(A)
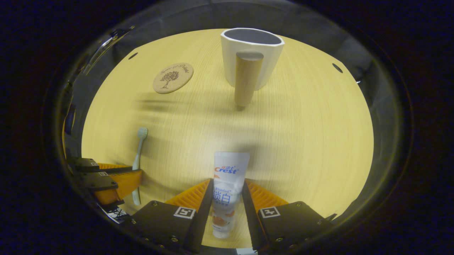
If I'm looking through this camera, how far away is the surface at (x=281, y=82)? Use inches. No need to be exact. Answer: roughly 7 inches
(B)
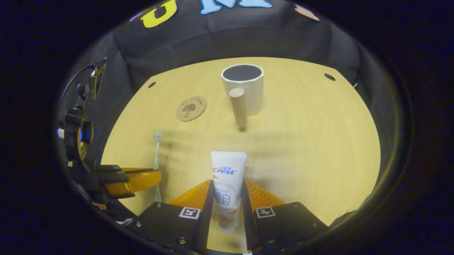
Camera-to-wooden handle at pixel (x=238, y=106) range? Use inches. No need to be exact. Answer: roughly 6 inches
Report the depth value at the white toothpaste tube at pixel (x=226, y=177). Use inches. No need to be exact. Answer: roughly 4 inches
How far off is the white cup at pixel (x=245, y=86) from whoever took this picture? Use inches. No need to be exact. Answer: roughly 7 inches
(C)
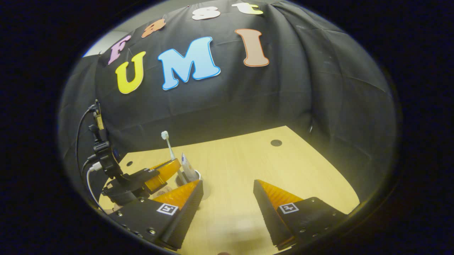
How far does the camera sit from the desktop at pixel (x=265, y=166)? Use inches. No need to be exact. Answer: roughly 14 inches
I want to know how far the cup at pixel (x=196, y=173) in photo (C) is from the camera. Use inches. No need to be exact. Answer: roughly 11 inches
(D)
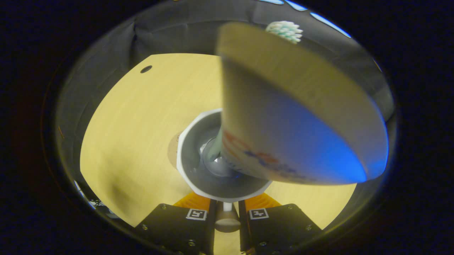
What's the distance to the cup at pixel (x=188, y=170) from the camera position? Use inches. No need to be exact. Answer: roughly 3 inches
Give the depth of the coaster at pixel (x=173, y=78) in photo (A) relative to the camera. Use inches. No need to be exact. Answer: roughly 7 inches
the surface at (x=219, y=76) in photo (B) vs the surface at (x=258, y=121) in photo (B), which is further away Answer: the surface at (x=219, y=76) in photo (B)
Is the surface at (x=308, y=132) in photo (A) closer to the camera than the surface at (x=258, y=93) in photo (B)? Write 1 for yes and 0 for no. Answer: 1
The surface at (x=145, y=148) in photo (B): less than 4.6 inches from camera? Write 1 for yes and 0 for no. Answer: 0
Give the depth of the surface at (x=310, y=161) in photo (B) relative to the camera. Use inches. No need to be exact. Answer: roughly 6 inches
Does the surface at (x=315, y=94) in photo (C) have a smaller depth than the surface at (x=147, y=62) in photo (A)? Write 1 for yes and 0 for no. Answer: 0
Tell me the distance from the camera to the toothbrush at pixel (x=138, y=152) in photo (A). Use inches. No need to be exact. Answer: roughly 6 inches
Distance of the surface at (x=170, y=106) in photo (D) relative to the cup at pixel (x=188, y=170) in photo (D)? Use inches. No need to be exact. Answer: roughly 8 inches
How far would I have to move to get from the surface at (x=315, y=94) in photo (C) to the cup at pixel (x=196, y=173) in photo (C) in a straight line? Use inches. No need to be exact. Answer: roughly 29 inches
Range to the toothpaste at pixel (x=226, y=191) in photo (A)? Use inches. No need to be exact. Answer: roughly 4 inches
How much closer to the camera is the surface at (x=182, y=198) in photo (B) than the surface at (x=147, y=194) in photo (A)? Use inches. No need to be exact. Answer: 2 inches
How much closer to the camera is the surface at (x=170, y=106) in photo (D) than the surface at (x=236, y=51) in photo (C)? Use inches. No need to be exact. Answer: 9 inches
